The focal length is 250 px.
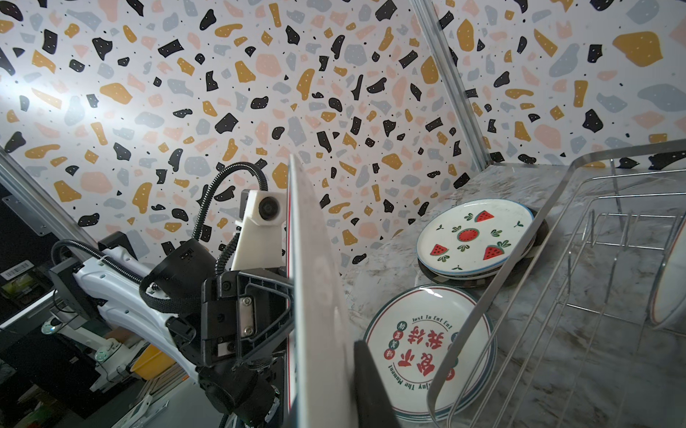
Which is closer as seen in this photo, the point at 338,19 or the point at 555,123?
the point at 555,123

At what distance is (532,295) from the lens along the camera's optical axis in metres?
0.354

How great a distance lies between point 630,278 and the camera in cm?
30.5

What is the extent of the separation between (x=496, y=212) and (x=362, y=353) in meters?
0.507

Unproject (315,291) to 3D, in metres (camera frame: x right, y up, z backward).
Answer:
(-0.009, -0.022, -0.075)

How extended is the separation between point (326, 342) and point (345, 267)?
0.710 meters

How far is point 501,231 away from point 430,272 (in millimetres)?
143

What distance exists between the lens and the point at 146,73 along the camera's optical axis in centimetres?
58.1

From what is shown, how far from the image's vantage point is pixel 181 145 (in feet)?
2.038

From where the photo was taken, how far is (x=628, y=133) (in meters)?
0.438

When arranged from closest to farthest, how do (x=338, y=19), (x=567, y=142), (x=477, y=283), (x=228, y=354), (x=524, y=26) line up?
(x=228, y=354)
(x=477, y=283)
(x=524, y=26)
(x=567, y=142)
(x=338, y=19)

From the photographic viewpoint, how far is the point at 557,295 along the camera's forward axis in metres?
0.331

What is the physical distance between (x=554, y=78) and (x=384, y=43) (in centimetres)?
40.0

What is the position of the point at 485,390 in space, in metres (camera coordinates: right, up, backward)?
(0.168, -0.196, -0.292)

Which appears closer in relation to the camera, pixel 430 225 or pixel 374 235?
pixel 430 225

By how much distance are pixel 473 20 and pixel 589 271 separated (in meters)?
0.544

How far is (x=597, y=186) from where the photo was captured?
447 millimetres

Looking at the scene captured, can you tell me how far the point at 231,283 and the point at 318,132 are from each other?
549 mm

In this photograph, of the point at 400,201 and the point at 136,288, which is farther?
the point at 400,201

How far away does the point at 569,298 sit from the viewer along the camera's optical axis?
1.060ft

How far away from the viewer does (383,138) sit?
28.32 inches

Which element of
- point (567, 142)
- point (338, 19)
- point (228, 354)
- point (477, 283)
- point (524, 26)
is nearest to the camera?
point (228, 354)

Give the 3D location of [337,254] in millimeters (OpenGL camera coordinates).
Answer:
(-18, -116, -757)
